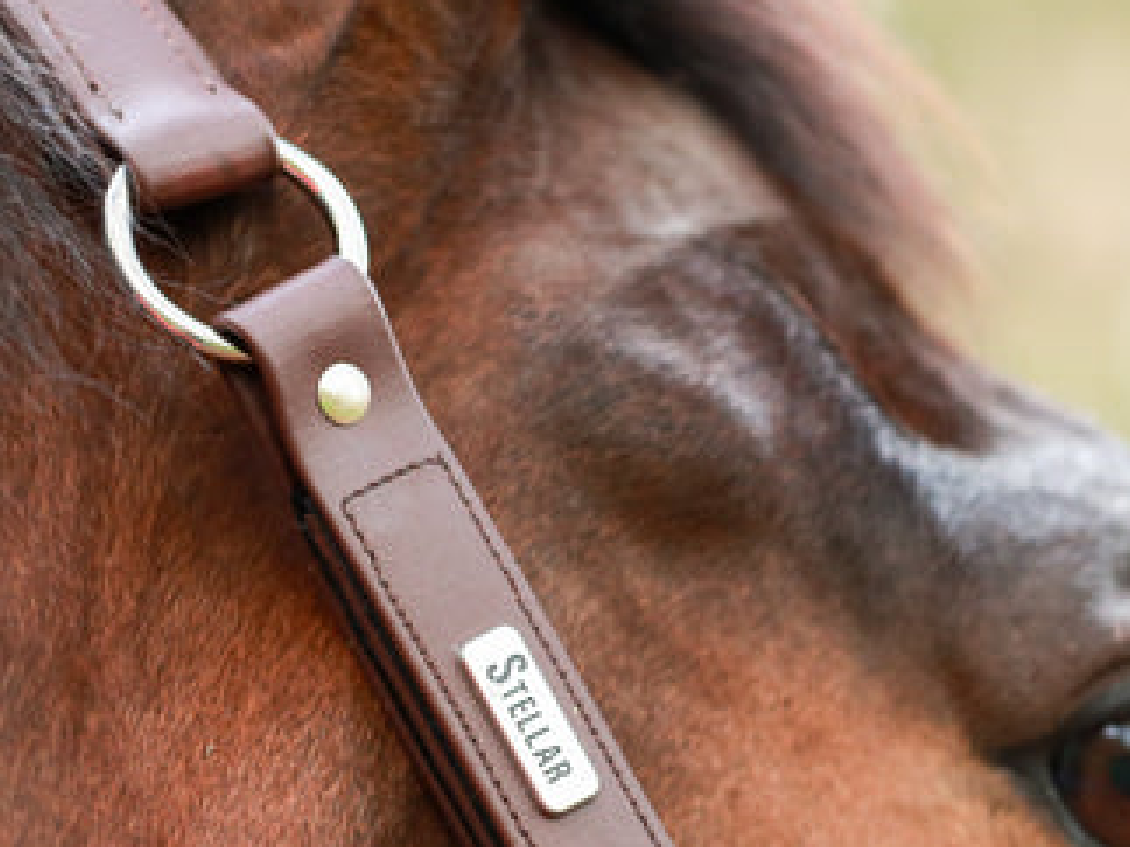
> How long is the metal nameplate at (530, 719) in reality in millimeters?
33mm
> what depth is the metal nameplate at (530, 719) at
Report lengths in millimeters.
490mm
